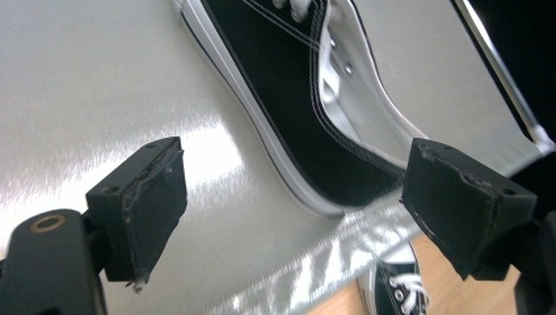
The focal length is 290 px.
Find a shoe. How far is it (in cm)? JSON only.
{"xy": [395, 294], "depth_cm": 35.1}
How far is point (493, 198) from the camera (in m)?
0.067
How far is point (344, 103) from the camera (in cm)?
38.1
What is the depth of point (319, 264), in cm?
36.9
